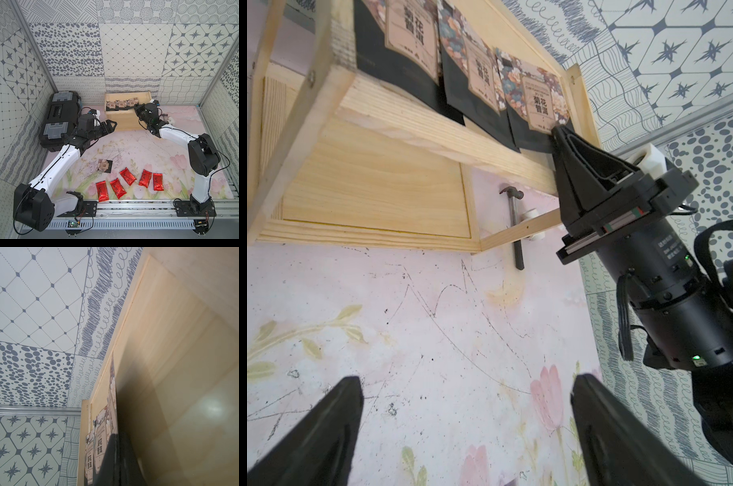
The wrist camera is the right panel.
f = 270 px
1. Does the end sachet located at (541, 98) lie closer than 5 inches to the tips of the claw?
no
